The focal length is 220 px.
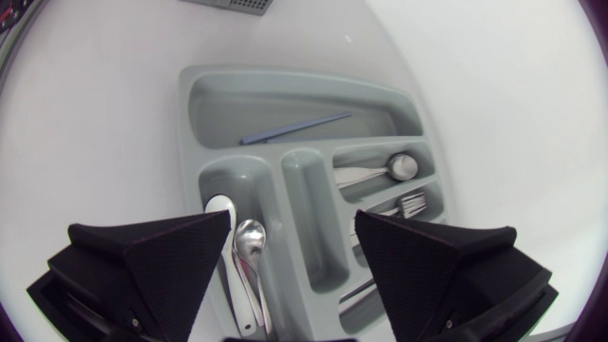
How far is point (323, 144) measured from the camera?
19.5cm

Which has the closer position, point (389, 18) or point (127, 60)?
point (127, 60)

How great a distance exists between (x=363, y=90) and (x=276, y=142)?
0.479 ft

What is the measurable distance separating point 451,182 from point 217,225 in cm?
61.6

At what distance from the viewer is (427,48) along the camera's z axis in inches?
19.02

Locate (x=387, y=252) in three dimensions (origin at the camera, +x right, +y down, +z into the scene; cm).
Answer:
(3.5, 3.5, 7.1)

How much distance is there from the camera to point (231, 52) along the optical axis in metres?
0.231

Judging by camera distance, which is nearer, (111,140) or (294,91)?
(111,140)

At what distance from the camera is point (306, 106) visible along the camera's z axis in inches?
10.35

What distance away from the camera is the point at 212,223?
0.277ft

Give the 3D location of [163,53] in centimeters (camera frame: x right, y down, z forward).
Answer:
(-14.4, -11.7, 18.4)

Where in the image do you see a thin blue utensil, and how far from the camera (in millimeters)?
(295, 128), 239 millimeters

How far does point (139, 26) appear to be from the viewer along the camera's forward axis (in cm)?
17.2

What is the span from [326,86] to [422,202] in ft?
0.802

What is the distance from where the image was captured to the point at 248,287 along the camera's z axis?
0.525 feet

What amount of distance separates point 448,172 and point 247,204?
562 mm

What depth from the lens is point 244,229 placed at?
6.64 inches

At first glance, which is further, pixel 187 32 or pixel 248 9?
pixel 248 9
